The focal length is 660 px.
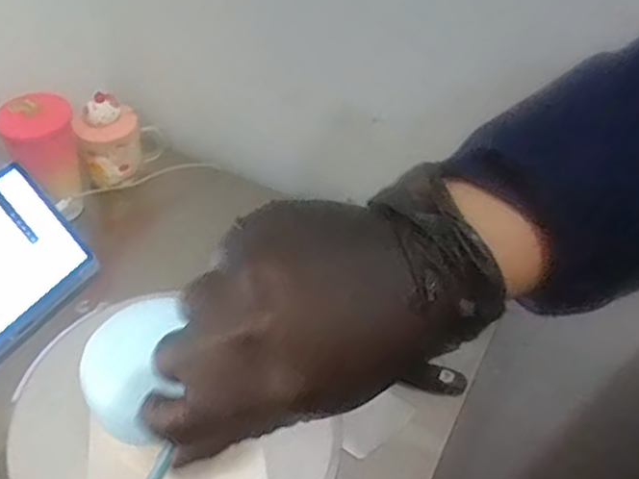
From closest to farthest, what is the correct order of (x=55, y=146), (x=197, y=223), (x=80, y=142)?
(x=55, y=146), (x=80, y=142), (x=197, y=223)

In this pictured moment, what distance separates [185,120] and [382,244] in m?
0.802

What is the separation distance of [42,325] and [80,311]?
0.159 feet

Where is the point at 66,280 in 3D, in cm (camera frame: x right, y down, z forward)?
(-32.3, 5.3, 81.8)

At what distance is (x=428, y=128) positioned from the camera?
2.728 ft

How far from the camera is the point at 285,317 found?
9.08 inches

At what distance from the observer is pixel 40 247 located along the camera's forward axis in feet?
2.628

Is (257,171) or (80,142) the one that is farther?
(257,171)

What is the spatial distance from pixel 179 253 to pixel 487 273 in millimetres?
944

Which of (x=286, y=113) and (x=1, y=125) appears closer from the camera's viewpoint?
(x=1, y=125)

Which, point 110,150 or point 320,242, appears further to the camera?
point 110,150

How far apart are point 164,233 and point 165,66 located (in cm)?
29.7

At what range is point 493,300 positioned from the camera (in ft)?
0.826

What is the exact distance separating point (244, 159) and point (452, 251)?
2.620ft

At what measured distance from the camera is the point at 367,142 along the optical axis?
2.940ft

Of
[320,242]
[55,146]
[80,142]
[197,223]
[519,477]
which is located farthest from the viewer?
[519,477]

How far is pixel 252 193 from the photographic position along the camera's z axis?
41.53 inches

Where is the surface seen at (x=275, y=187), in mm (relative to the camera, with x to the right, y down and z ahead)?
(-70, -83, 1040)

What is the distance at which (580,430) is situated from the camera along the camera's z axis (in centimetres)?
114.5

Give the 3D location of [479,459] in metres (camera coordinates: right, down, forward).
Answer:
(0.292, 0.406, 1.284)

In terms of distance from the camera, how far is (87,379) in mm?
492

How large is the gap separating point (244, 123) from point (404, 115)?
0.841 feet

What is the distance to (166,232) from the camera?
1108 millimetres
